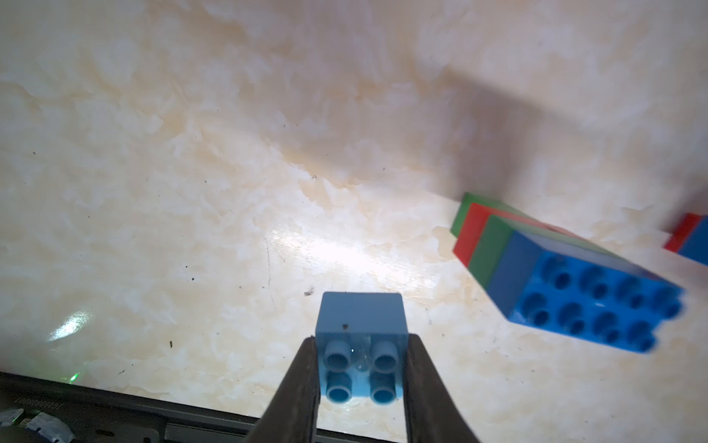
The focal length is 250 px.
> Looking at the front of a transparency of this image, is the green block at [500, 226] on the left or right of the blue toy brick at [362, 329]?
right
> If you trim the photo inward from its left edge, which gets cut off first, the blue toy brick at [362, 329] or the green block at [500, 226]?
the blue toy brick
